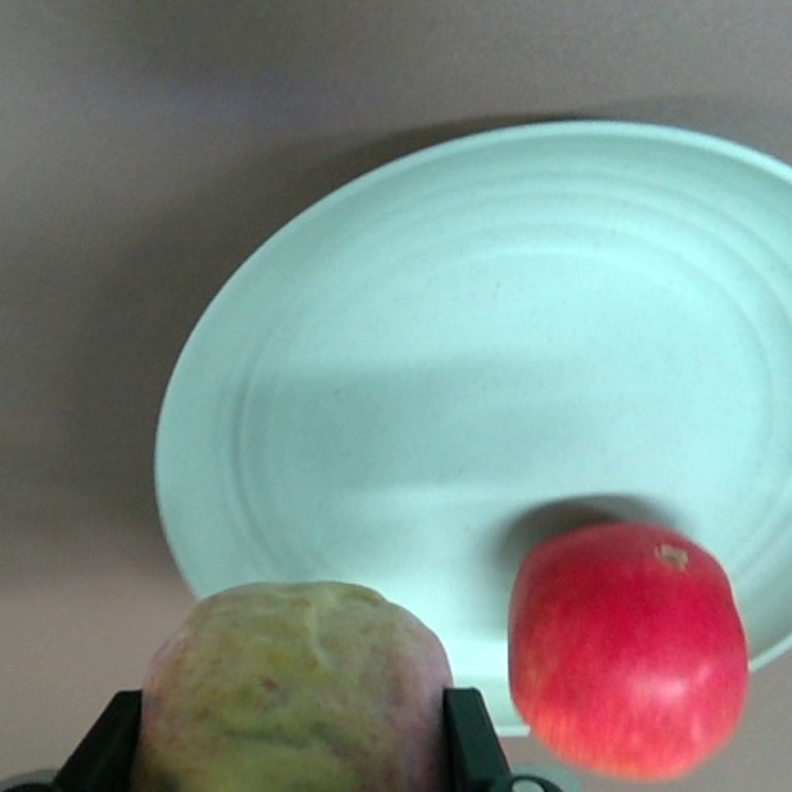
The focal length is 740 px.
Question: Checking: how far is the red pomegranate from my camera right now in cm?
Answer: 20.2 centimetres

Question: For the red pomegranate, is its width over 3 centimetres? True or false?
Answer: True

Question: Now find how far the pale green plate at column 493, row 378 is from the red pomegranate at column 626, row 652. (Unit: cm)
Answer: 8.8 centimetres

